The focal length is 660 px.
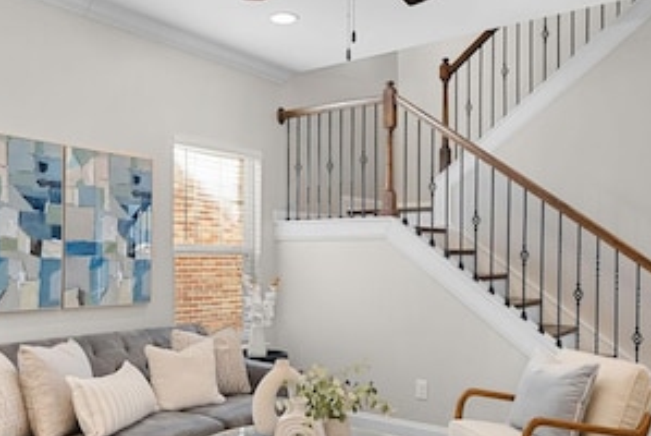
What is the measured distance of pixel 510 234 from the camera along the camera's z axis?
5.38 m

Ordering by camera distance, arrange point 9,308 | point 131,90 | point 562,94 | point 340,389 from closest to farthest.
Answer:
point 340,389 → point 9,308 → point 131,90 → point 562,94

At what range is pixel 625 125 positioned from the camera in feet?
16.4

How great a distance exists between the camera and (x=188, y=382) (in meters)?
3.80

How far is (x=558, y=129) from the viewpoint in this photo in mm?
5285

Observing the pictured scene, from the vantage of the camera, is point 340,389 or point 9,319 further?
point 9,319

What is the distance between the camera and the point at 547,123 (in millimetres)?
5342

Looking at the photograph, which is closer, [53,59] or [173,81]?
[53,59]

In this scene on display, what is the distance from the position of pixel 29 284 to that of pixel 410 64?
186 inches

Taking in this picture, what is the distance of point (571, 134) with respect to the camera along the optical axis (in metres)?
5.22

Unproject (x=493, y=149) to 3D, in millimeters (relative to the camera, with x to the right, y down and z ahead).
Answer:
(1373, -559, 5595)

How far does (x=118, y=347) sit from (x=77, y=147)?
4.11 feet

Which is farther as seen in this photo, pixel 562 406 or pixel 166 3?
pixel 166 3

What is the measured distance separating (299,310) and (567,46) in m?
3.20

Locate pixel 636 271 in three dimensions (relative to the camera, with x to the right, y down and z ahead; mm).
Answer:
(2102, 369, 4613)

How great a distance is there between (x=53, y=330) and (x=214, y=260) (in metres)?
1.53

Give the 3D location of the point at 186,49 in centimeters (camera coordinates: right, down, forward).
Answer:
(-102, -122, 482)

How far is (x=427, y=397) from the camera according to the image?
474 centimetres

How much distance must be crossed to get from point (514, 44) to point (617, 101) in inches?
56.4

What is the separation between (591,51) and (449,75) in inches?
45.5

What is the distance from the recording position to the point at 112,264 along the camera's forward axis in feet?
13.7

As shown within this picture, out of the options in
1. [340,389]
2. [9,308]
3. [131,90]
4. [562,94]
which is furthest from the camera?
[562,94]

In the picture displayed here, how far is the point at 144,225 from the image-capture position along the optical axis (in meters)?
4.43
